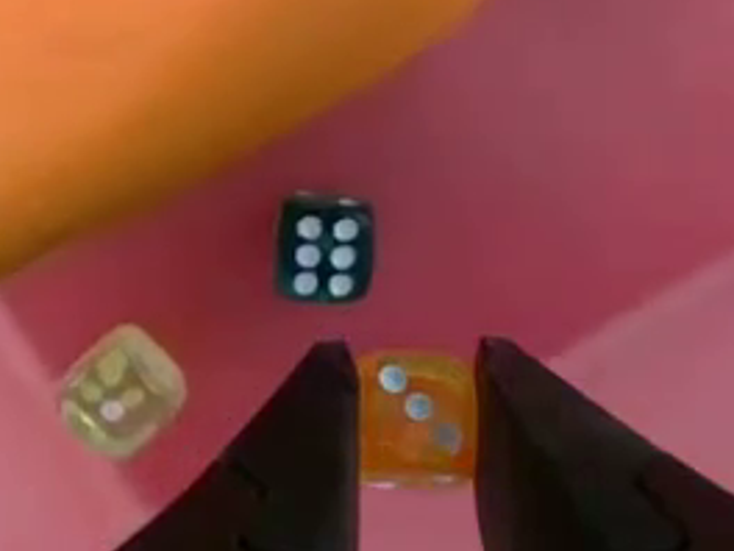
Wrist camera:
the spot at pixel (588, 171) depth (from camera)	0.139 metres
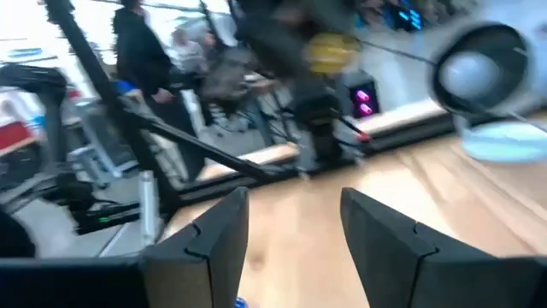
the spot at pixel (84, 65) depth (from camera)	0.491 metres
